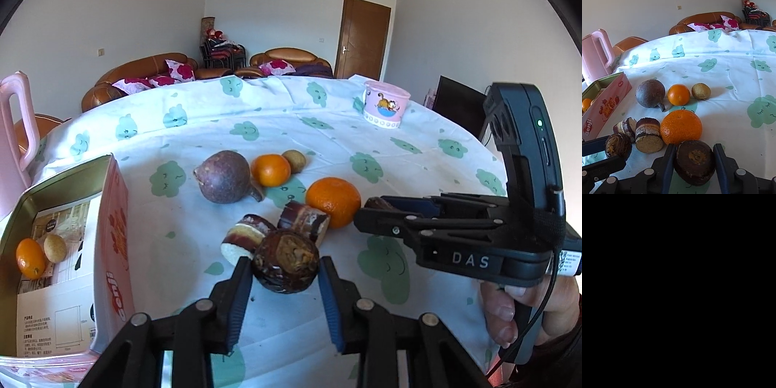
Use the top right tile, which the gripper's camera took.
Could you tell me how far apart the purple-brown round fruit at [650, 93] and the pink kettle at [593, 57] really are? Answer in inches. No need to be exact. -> 17 inches
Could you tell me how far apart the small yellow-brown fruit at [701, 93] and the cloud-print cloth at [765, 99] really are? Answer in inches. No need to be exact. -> 4 inches
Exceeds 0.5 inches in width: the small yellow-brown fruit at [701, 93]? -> yes
